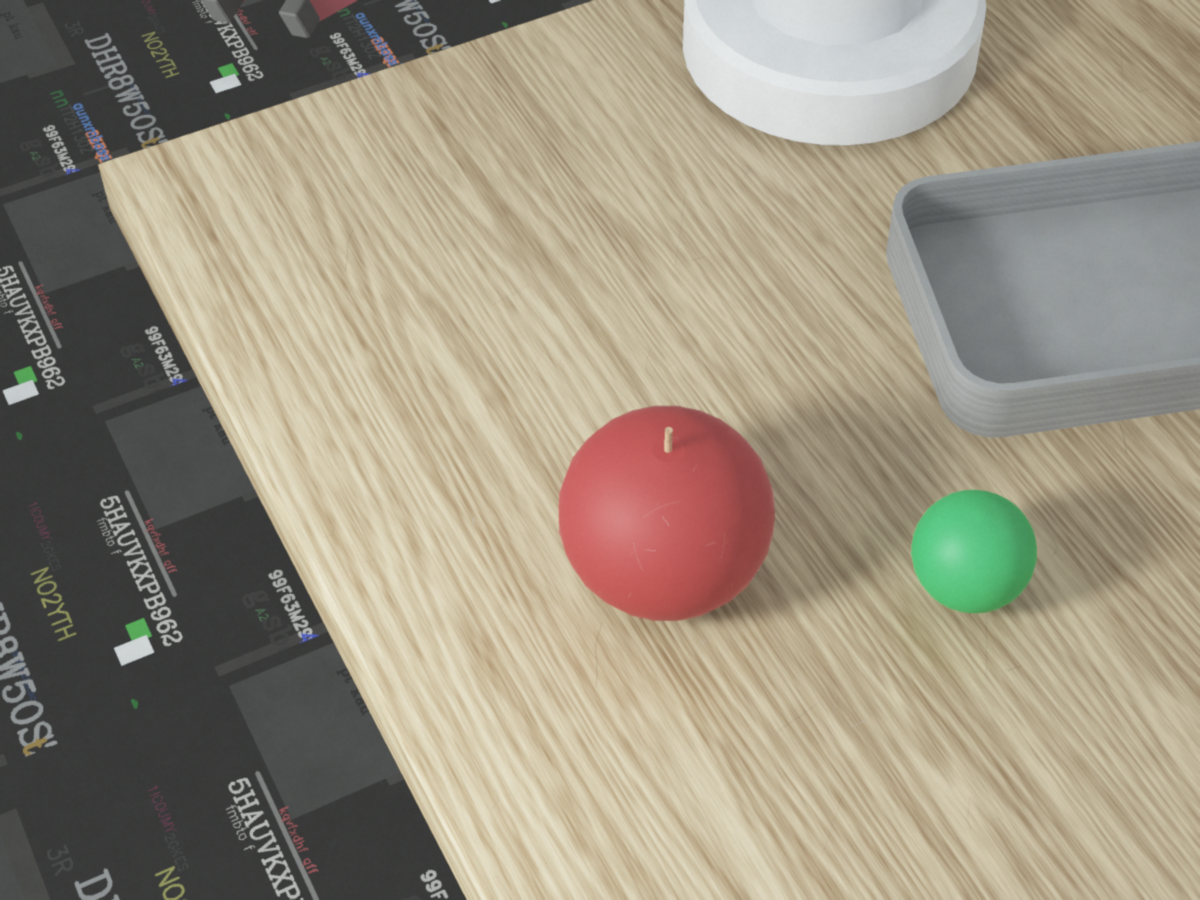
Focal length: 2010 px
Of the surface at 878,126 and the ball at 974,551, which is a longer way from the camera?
the surface at 878,126
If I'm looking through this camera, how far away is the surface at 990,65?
approx. 0.891 m
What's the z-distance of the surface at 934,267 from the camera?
approx. 0.809 m
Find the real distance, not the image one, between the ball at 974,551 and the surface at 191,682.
approx. 1.193 m
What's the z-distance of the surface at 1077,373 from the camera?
approx. 0.772 m
